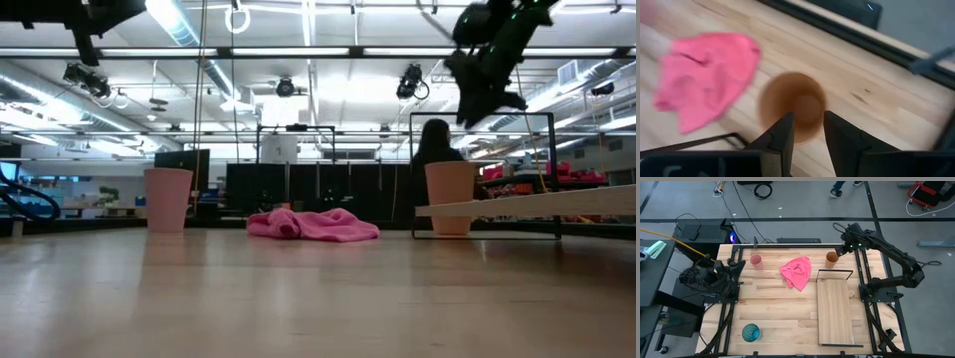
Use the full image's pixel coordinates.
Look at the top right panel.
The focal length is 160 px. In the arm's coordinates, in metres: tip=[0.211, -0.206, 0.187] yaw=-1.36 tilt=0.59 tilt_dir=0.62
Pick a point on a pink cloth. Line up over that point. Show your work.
Pink cloth: pixel (704, 76)
Going straight down, the gripper lands at: (829, 117)
Error right in the image ≈ -0.252 m
Error up in the image ≈ 0.084 m
Image right, in the arm's axes = (cos(yaw), sin(yaw)) = (cos(-1.36), sin(-1.36)) = (0.209, -0.978)
Image up, in the arm's axes = (-sin(yaw), cos(yaw)) = (0.978, 0.209)
Move = error right * image right + error up * image up = -0.252 * (0.209, -0.978) + 0.084 * (0.978, 0.209) = (0.029, 0.264) m
Target = tip + move = (0.211, -0.206) + (0.029, 0.264) = (0.240, 0.058) m
Distance to move = sqrt(0.029^2 + 0.264^2) = 0.266 m
Lined up before moving (within 0.02 m)? 0.266 >= 0.02, so no
